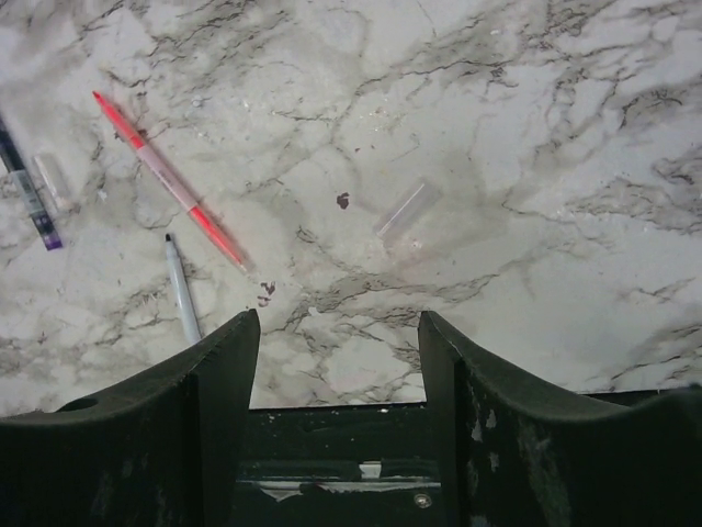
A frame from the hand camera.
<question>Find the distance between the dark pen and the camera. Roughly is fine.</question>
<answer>12 inches</answer>
